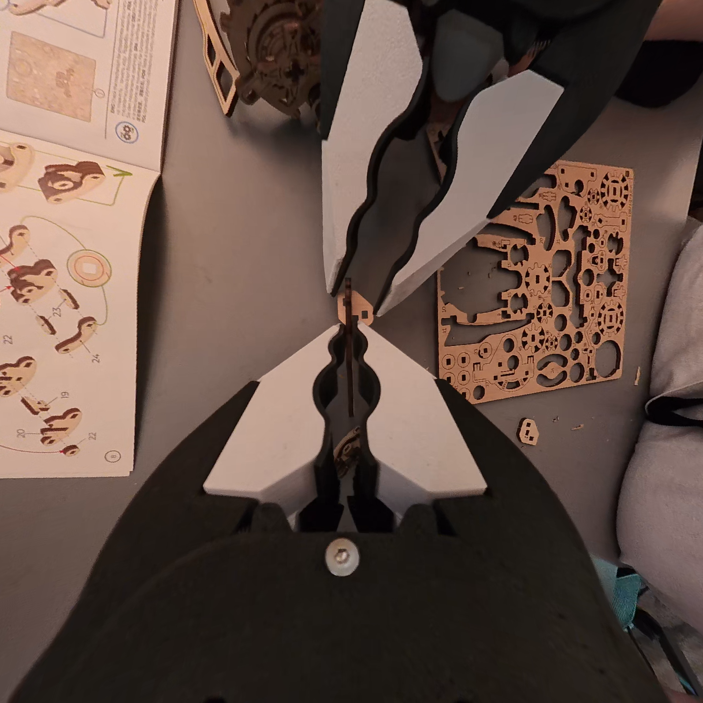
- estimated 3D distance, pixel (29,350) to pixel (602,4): 9 inches
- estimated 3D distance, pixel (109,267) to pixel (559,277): 11 inches
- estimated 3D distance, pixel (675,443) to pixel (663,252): 6 inches
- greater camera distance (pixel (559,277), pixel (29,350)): pixel (559,277)
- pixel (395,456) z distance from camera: 3 inches
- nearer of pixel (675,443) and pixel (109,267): pixel (109,267)
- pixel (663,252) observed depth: 10 inches
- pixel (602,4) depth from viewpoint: 3 inches
